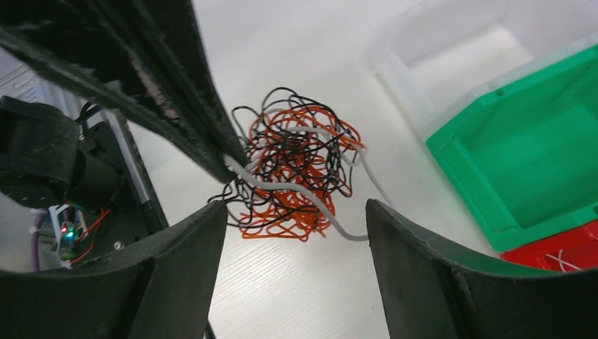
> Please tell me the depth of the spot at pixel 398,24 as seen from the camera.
344 millimetres.
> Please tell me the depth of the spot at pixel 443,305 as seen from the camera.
70 millimetres.
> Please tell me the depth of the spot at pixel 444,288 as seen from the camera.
69 millimetres.
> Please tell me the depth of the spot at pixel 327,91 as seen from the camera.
383 millimetres.
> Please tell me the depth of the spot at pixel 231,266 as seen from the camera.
331 millimetres.
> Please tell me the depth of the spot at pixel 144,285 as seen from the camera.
70 millimetres.
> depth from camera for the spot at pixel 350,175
340 millimetres.
